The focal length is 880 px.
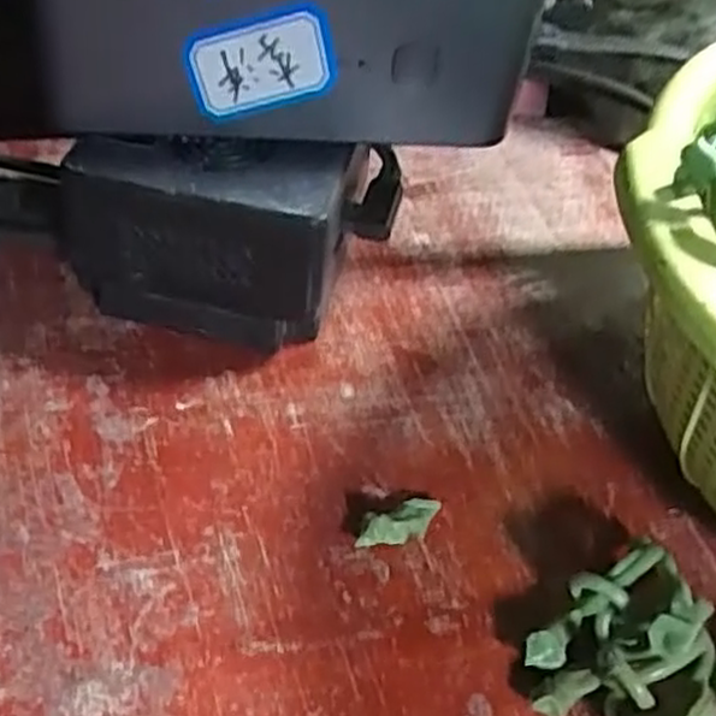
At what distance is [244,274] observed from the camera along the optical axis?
0.260 m

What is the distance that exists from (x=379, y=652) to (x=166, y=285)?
0.127 m

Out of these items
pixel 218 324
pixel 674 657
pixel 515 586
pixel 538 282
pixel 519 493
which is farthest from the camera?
pixel 538 282

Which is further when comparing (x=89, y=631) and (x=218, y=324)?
(x=218, y=324)

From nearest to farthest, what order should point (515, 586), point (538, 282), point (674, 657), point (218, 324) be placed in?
point (674, 657), point (515, 586), point (218, 324), point (538, 282)

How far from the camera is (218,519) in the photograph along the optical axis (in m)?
0.225

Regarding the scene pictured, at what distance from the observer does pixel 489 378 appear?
0.278m

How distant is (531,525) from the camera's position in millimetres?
237

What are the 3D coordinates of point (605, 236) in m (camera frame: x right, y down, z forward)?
(0.085, -0.040, 0.335)

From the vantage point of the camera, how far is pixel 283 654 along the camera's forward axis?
200 mm

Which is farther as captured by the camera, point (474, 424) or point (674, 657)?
point (474, 424)

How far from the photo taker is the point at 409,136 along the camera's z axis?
26.8 cm

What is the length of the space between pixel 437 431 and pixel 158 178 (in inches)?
4.12

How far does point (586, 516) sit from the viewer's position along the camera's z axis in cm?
24.1

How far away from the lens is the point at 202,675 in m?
0.192

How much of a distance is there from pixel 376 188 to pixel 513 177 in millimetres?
80

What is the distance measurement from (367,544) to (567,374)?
0.097 meters

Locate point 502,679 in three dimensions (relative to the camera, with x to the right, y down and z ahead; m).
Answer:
(0.034, 0.075, 0.203)

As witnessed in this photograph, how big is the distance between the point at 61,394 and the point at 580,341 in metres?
0.164

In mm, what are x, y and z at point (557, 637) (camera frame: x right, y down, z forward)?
(45, 64, 202)

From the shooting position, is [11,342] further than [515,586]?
Yes

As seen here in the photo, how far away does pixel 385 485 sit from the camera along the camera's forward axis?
24.0 centimetres

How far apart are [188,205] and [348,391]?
0.070 meters
